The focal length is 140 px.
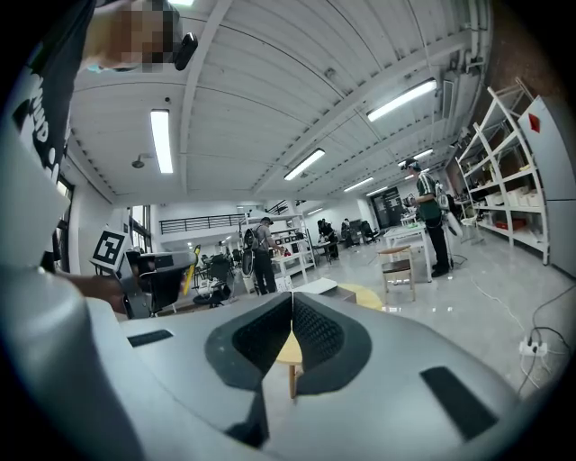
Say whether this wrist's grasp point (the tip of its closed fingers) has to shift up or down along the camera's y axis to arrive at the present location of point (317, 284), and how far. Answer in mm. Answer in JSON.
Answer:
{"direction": "down", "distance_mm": 252}

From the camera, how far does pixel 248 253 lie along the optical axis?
2.321 meters

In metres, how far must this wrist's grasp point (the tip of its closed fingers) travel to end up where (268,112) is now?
2.412

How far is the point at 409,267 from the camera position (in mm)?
1227

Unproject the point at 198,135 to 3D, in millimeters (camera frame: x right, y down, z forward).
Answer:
(-1474, -1495, 1690)

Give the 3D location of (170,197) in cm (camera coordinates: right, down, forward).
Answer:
(-308.0, -79.1, 279.6)

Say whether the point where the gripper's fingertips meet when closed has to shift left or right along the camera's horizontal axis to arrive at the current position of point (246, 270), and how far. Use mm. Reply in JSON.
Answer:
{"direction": "left", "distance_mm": 773}

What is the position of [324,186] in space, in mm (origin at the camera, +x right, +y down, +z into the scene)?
(1302, -1573, 4946)

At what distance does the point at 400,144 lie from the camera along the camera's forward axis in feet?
9.491

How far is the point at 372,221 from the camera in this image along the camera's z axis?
493.8 cm

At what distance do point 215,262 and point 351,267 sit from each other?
3192 millimetres

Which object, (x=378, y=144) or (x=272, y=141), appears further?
(x=378, y=144)

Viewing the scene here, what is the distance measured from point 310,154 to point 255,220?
217.0 cm

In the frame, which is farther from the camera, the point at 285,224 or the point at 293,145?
the point at 285,224

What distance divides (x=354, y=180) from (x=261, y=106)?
4.388 metres

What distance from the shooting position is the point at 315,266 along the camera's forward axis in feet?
14.329

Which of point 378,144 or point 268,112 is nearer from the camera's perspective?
point 268,112

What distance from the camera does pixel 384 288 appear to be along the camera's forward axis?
5.069 feet

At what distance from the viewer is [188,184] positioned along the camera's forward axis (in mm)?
2860

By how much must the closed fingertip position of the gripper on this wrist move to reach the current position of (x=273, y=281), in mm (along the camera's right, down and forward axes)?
(-302, 916, 2268)

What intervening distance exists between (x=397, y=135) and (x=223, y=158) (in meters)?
4.074

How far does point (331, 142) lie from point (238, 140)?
1982mm

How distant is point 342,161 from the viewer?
11.862 ft

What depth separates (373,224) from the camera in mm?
4945

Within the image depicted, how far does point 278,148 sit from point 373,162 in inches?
130.84

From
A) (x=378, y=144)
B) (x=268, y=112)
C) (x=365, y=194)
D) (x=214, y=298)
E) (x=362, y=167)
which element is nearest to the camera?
(x=268, y=112)

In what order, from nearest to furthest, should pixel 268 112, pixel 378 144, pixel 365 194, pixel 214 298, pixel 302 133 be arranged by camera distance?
pixel 268 112 → pixel 214 298 → pixel 302 133 → pixel 378 144 → pixel 365 194
